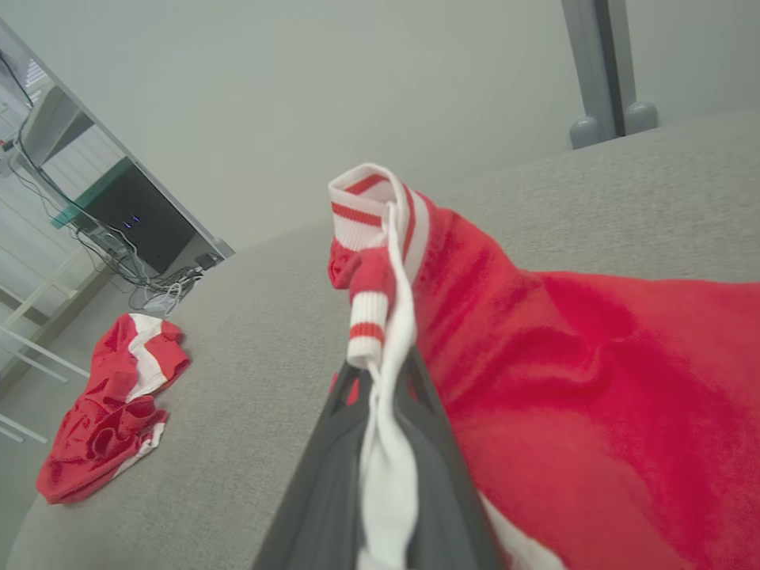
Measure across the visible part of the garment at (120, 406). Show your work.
Real size ≈ 21.8 cm
Opposite edges: (79, 500), (160, 319)
Size in pixels = √((160 - 79)² + (500 - 319)²) = 198 px
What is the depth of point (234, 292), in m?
0.466
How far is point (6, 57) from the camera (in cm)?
111.4
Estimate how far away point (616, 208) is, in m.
0.234
